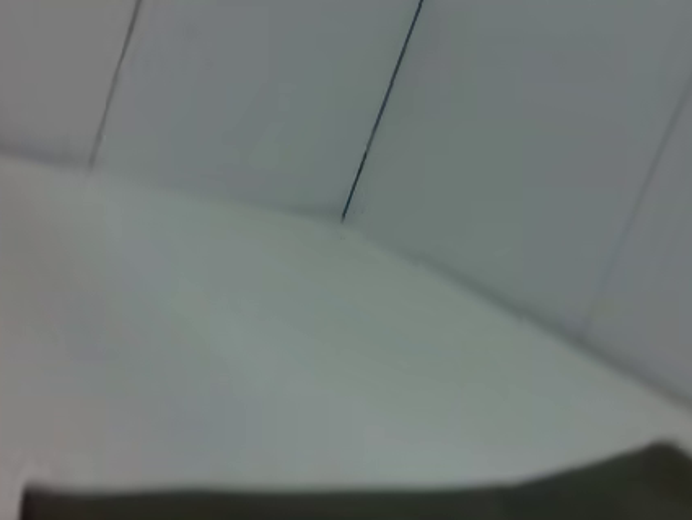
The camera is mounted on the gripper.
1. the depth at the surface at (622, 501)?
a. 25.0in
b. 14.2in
a
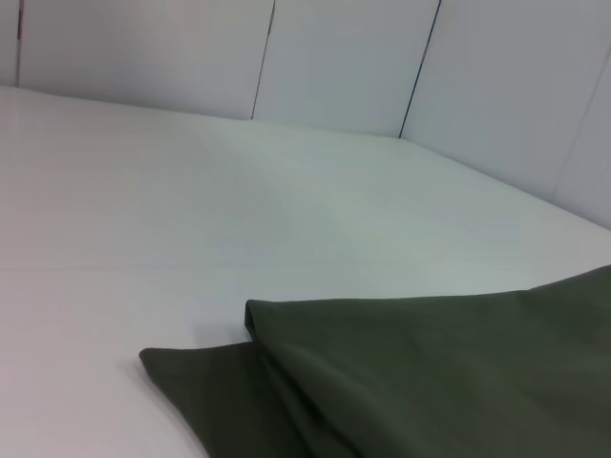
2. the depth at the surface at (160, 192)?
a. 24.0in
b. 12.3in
a
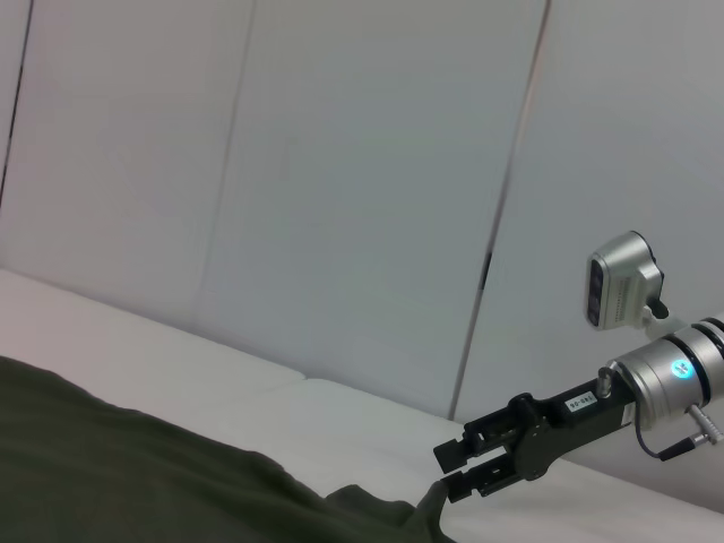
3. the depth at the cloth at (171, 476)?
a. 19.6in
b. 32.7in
a
